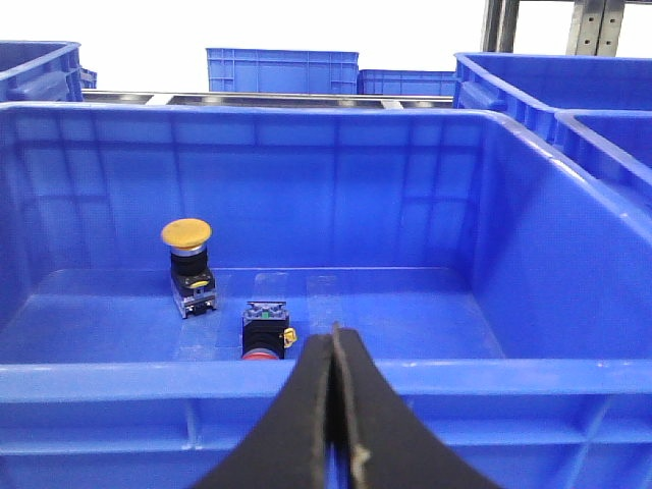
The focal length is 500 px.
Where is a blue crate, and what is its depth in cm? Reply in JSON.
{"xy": [236, 70], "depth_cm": 148.1}
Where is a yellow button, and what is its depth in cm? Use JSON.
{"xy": [184, 233], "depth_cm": 40.7}
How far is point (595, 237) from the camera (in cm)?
29.1
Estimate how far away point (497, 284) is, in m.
0.421
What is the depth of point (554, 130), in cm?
44.3
